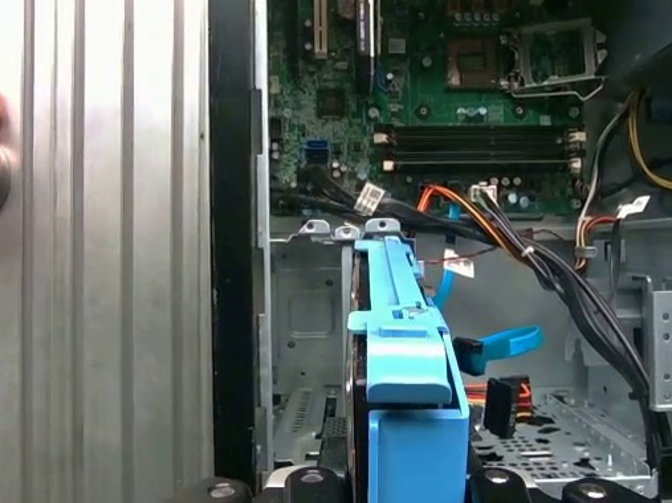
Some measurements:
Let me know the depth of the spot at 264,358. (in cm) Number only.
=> 25
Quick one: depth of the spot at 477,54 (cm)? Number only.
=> 40
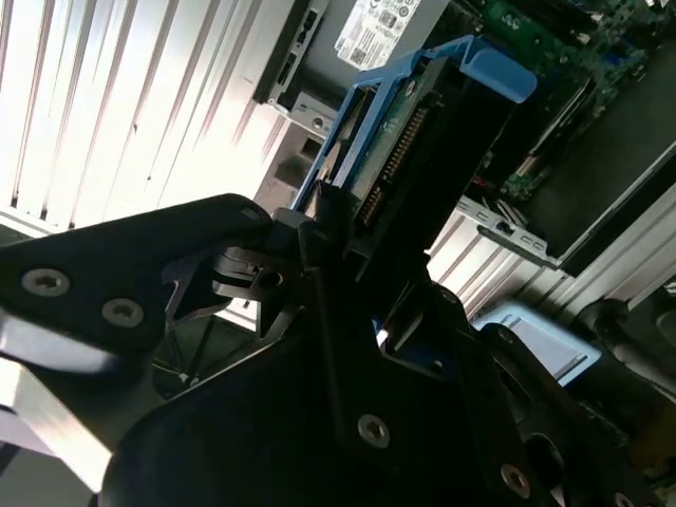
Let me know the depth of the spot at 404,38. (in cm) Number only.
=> 33
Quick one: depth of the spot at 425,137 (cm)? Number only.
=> 11
